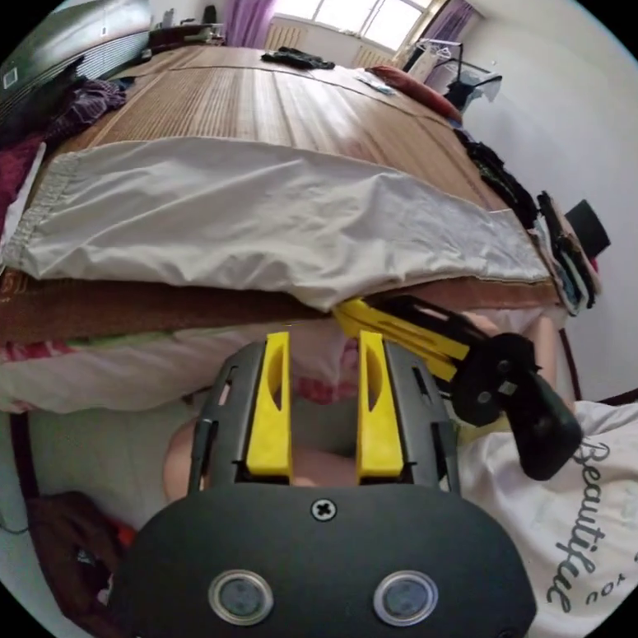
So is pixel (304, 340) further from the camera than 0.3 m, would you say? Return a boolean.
True
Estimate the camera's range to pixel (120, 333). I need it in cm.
27.6
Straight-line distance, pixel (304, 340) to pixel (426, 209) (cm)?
58.9
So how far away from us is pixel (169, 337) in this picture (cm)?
31.0
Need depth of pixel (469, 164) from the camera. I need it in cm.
111.6
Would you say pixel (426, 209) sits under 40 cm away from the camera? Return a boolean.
False
